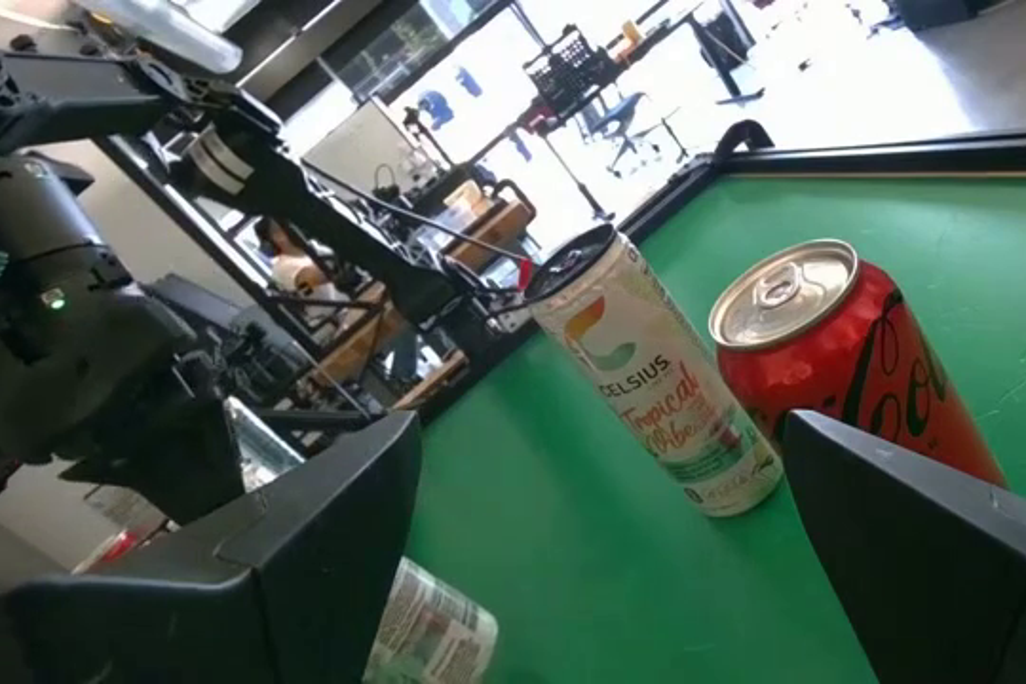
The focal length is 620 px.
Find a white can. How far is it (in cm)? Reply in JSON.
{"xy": [648, 371], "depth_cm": 28.5}
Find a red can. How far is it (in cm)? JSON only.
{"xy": [848, 371], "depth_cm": 18.9}
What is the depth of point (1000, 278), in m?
0.337
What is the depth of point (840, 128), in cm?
268.0
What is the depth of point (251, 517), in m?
0.068
